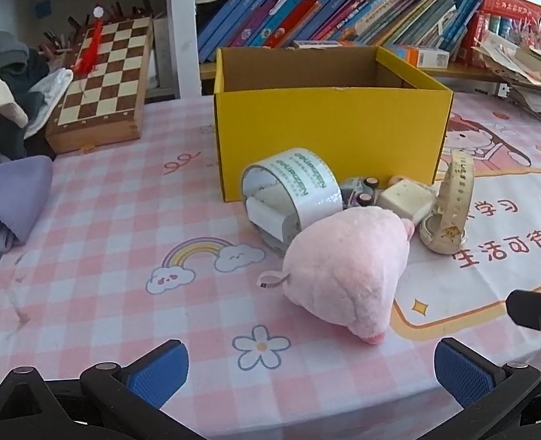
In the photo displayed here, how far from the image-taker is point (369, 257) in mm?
225

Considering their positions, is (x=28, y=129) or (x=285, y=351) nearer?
(x=285, y=351)

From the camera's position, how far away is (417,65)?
0.71 metres

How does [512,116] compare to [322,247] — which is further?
[512,116]

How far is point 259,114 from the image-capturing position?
1.110 feet

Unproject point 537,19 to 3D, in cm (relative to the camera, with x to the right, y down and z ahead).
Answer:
(68.1, -55.8, 72.3)

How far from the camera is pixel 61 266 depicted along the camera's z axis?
325mm

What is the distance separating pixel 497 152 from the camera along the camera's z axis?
1.632 ft

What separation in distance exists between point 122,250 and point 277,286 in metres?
0.15

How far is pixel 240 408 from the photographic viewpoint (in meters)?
0.22

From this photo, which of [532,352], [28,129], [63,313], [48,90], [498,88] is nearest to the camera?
[532,352]

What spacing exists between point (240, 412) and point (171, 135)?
1.378 feet

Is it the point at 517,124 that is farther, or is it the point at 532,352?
the point at 517,124

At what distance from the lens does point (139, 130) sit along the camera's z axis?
521mm

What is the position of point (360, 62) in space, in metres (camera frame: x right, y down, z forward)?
(0.126, -0.234, 0.517)

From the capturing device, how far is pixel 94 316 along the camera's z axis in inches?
10.99

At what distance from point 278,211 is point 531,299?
20.2cm

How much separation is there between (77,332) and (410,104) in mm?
361

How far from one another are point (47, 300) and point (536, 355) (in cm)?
41.4

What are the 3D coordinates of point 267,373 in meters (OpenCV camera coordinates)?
(-0.004, 0.101, 0.238)

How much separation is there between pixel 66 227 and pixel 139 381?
32.9cm

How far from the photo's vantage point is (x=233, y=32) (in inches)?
27.11

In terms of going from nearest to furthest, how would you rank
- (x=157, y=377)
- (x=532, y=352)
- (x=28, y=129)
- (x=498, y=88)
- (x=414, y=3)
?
(x=157, y=377)
(x=532, y=352)
(x=28, y=129)
(x=414, y=3)
(x=498, y=88)
